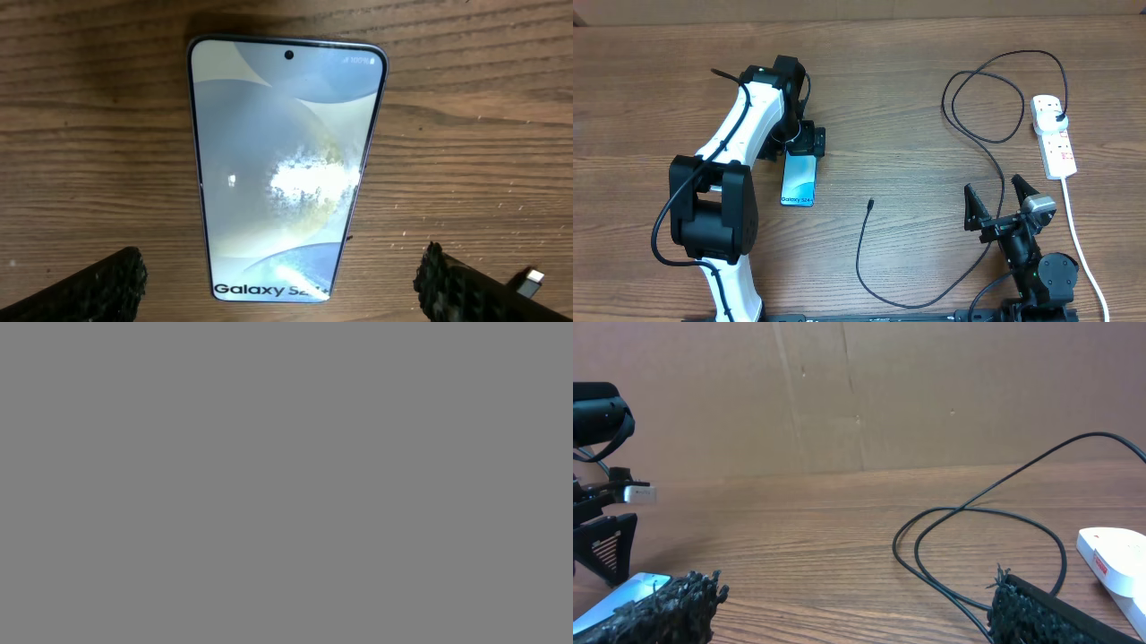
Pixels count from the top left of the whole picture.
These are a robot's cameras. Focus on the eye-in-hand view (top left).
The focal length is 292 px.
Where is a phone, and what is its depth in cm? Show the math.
Position in the image: (287, 161)
Edges: (197, 168), (364, 169)
Span in the image = √((364 − 197)² + (169 − 168)²) = 167 px
Actual span ≈ 7.7 cm
Distance = focal length × actual span / span in the image = 292 × 7.7 / 167 = 13.5 cm
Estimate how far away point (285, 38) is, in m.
0.11
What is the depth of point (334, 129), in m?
0.12
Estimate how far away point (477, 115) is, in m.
0.13
